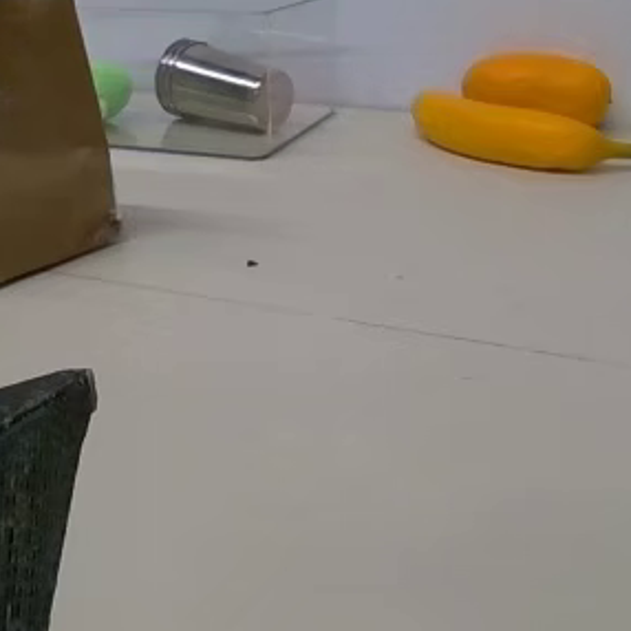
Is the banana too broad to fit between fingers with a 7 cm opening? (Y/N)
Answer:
N
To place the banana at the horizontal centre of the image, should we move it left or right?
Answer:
left
